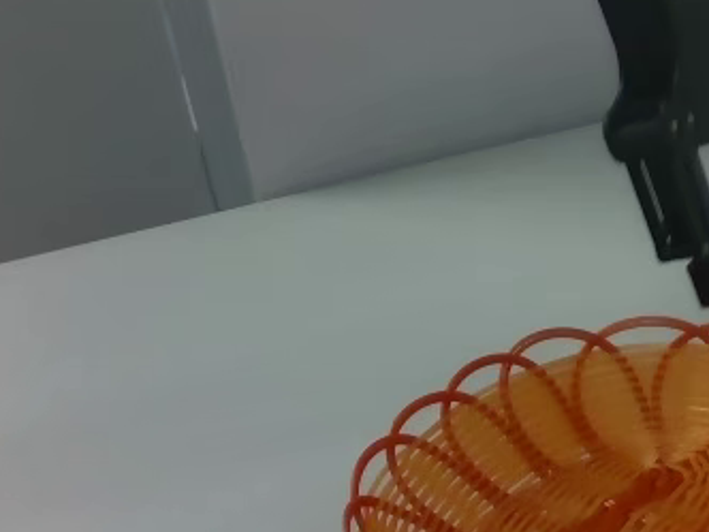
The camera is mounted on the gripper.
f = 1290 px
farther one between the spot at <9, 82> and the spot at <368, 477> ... spot at <9, 82>
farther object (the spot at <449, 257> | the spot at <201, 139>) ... spot at <201, 139>
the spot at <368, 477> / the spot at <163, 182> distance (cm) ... 66.8
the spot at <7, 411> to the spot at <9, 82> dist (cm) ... 50.6
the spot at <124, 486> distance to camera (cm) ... 54.6
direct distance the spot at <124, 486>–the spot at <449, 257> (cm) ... 24.3
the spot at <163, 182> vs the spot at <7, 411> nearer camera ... spot at <7, 411>
